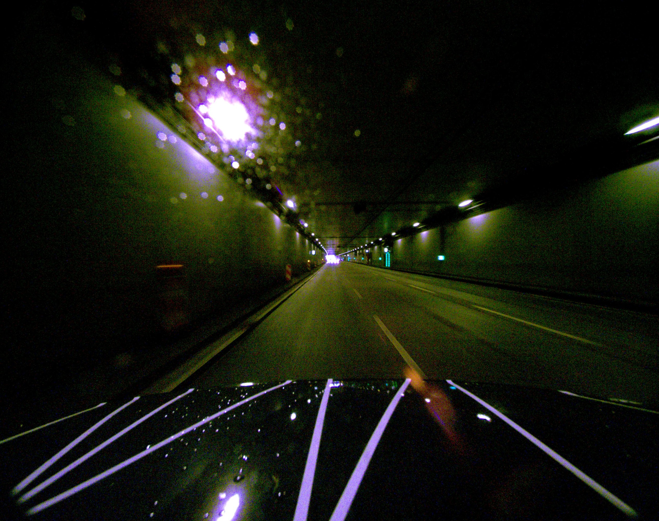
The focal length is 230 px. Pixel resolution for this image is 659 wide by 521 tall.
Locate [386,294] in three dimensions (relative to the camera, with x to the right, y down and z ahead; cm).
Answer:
(265, 152, 1112)

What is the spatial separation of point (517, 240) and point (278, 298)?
11.9 meters

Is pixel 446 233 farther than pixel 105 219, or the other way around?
pixel 446 233

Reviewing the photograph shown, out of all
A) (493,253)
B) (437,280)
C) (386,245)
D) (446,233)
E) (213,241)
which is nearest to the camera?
(213,241)

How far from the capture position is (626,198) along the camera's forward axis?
283 inches

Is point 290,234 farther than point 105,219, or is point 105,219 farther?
point 290,234

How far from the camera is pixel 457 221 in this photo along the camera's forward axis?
16916mm

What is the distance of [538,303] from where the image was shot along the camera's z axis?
8438 mm

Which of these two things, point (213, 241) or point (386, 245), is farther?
point (386, 245)

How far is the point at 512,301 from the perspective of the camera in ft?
28.9

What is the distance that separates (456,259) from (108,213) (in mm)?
18639

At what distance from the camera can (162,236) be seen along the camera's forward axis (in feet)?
15.0

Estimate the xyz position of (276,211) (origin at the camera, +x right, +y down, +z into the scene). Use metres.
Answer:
(-3.25, -3.09, 13.75)

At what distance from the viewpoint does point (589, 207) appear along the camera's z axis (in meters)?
8.23

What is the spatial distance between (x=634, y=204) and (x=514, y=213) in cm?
465

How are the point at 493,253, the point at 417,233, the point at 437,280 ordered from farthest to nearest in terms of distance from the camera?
the point at 417,233, the point at 437,280, the point at 493,253

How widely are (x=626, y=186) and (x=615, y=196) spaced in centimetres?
36

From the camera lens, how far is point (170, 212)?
4838mm

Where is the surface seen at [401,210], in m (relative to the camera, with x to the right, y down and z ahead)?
(4.95, -3.67, 16.22)

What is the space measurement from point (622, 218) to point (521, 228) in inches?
154

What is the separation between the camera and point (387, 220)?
20140mm

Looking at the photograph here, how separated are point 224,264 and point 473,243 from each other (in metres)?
14.9

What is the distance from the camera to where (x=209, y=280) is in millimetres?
6282
